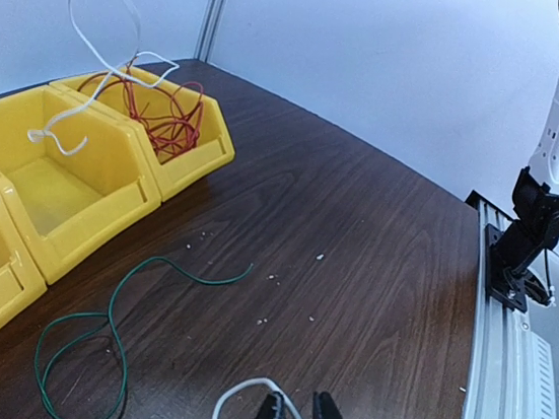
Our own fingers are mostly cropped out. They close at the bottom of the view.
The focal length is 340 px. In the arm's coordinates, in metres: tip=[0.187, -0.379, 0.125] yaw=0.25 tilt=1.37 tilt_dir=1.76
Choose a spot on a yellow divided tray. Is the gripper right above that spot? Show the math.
Yellow divided tray: pixel (69, 204)
Spot straight below the gripper: below the picture
Error right in the picture ≈ -0.185 m
Error up in the picture ≈ 0.178 m
Picture right, in the arm's axes = (cos(yaw), sin(yaw)) = (cos(0.25), sin(0.25)) = (0.969, 0.247)
Picture up, in the arm's axes = (-sin(yaw), cos(yaw)) = (-0.247, 0.969)
Move = error right × picture right + error up × picture up = -0.185 × (0.969, 0.247) + 0.178 × (-0.247, 0.969) = (-0.223, 0.127) m
New position = tip + move = (0.187, -0.379) + (-0.223, 0.127) = (-0.036, -0.252) m
Length of the move = √((-0.223)² + 0.127²) = 0.257 m
Lined up (within 0.02 m)? 0.257 ≥ 0.02, so no
